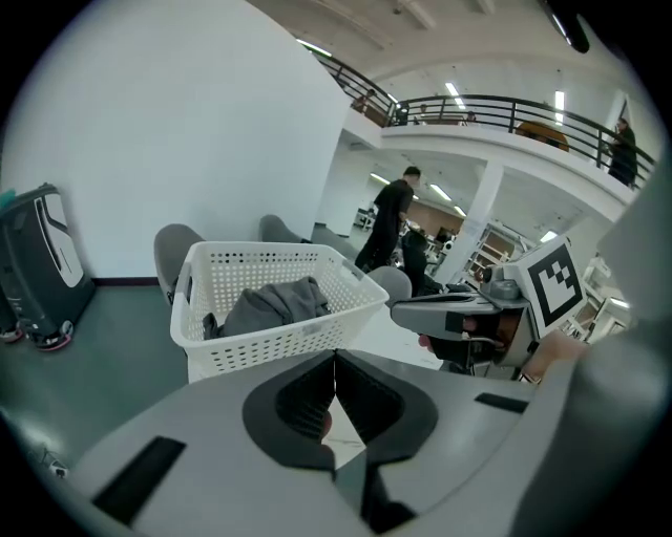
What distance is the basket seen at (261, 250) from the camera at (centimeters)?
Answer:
35.4 centimeters
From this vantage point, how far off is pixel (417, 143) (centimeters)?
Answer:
225.5 centimeters
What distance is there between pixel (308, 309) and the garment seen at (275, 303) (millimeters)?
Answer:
61 millimeters
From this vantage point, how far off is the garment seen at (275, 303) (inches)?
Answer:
10.8 inches
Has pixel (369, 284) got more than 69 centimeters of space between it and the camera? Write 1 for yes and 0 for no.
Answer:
0
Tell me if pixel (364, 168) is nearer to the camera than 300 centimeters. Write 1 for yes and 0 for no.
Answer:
0
